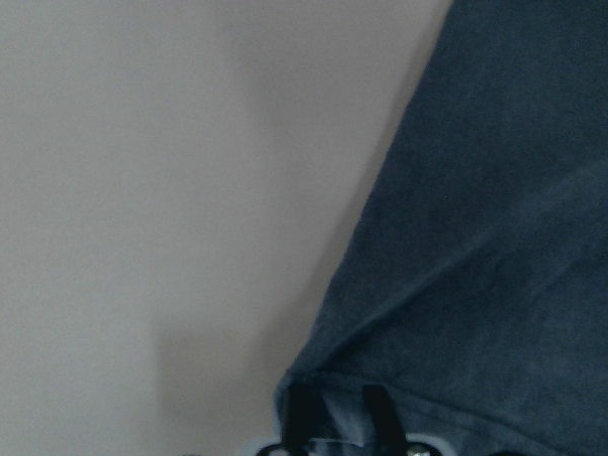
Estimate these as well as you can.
Operator: The fabric near (473, 301): nearer than 100 millimetres to the end effector's fingertips? True or false?
Robot: true
